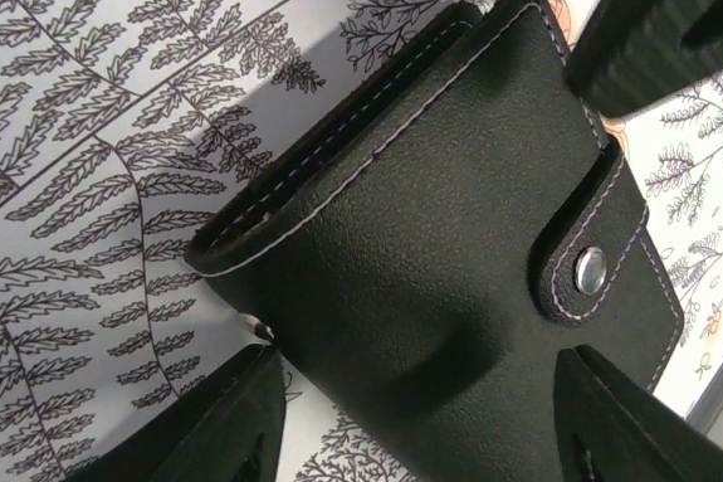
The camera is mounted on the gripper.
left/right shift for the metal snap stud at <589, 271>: right by 0.034 m
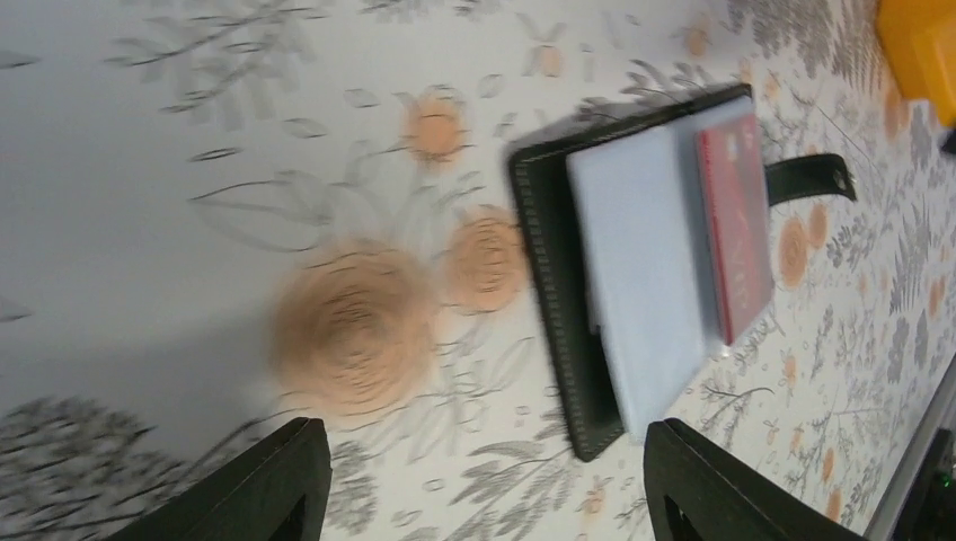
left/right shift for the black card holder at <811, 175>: right by 0.150 m
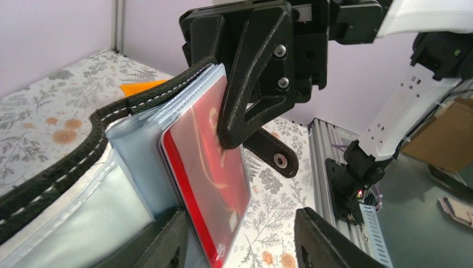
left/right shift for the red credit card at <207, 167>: left by 0.015 m
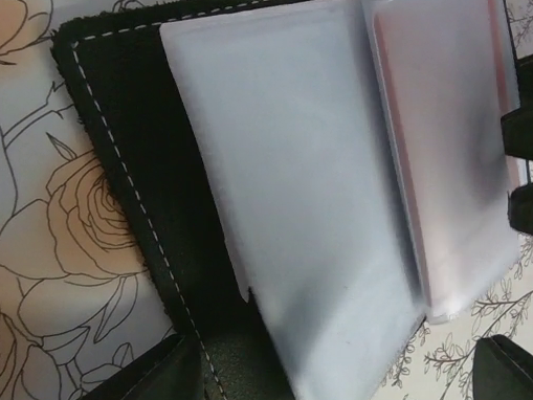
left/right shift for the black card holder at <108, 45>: left by 0.042 m
